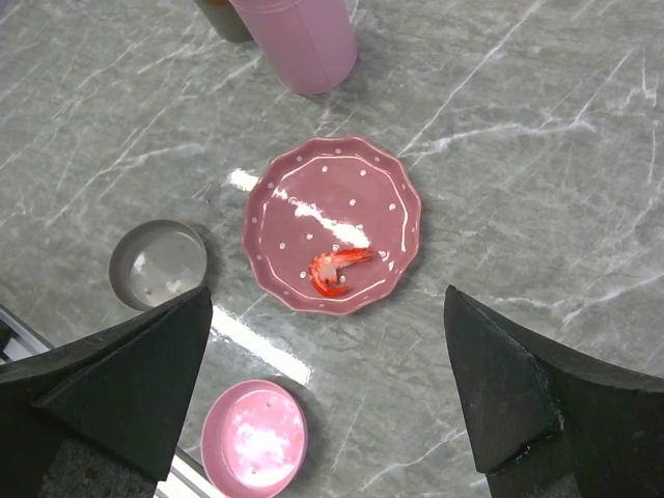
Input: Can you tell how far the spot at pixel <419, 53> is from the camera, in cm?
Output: 47.1 centimeters.
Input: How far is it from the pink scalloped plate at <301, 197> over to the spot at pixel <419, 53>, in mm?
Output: About 217 millimeters, straight-line.
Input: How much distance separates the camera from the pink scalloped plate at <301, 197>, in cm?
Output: Its depth is about 46.0 centimeters.
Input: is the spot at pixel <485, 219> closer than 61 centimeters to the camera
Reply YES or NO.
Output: YES
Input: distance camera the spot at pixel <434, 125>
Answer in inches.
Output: About 17.7 inches from the camera.
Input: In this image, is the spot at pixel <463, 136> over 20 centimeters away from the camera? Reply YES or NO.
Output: YES
